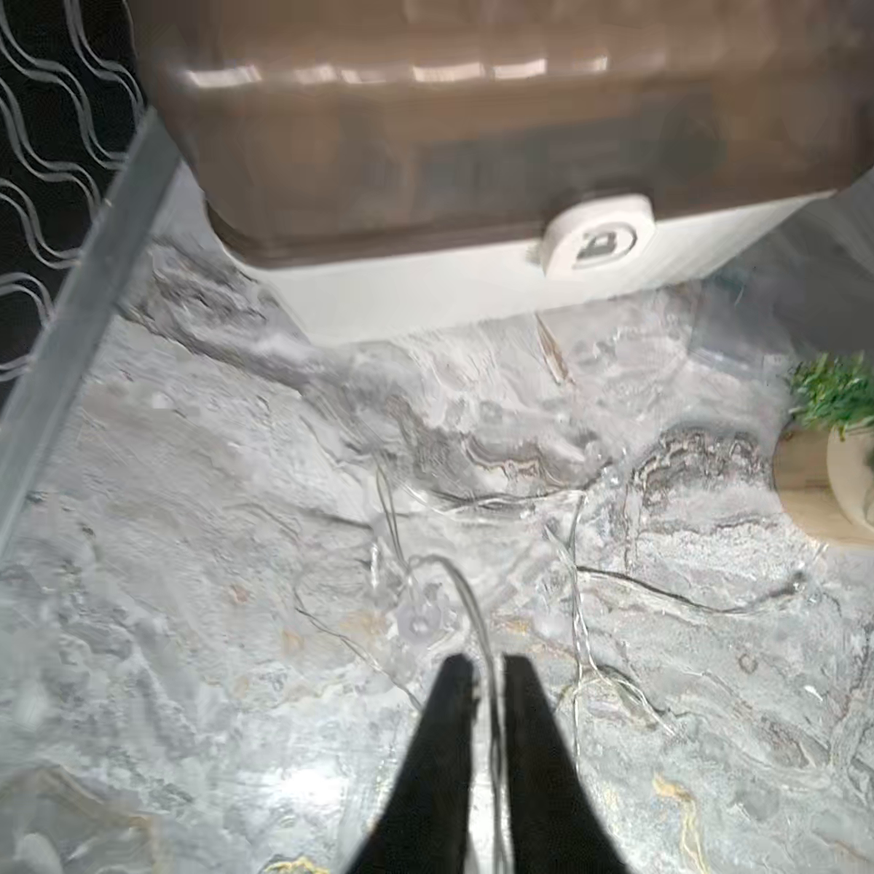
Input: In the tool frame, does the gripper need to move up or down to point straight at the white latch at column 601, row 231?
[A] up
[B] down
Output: [A]
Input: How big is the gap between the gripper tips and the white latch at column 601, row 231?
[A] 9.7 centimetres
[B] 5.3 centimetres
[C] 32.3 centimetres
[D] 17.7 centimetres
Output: [D]
